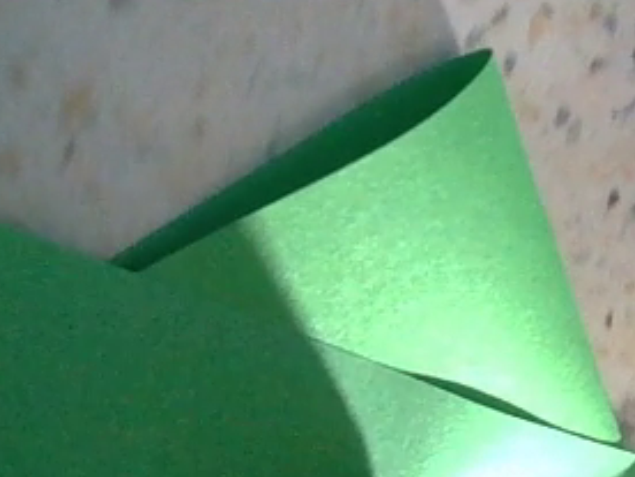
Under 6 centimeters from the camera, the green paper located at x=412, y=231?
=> nope
